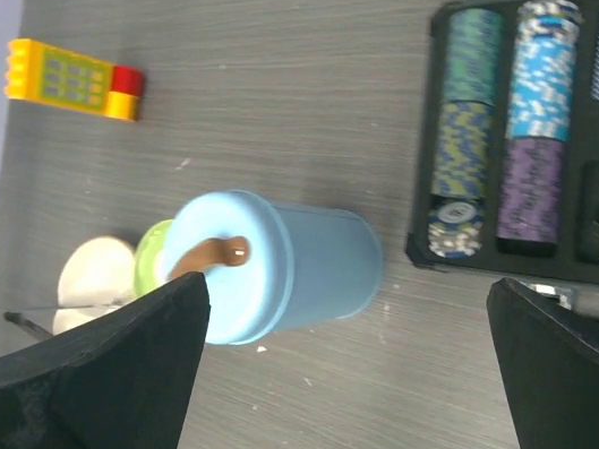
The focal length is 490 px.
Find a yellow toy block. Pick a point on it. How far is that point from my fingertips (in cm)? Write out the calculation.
Where the fingertips would meet: at (346, 288), depth ~ 14.9 cm
Yellow toy block: at (60, 78), depth ~ 54.9 cm
Ahead = object depth - fingertip depth = 54.9 - 14.9 = 40.0 cm
Right of the fingertips ~ -33.1 cm
Down from the fingertips ~ -18.8 cm
Straight-line distance = sqrt(ahead**2 + right**2 + down**2) = sqrt(40.0**2 + (-33.1)**2 + (-18.8)**2) = 55.2 cm
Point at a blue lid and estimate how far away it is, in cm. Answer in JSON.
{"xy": [250, 287], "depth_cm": 31.5}
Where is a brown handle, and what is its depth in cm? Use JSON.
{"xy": [216, 251], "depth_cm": 31.4}
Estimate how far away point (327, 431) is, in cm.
47.5
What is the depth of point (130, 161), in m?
0.635
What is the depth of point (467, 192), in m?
0.348
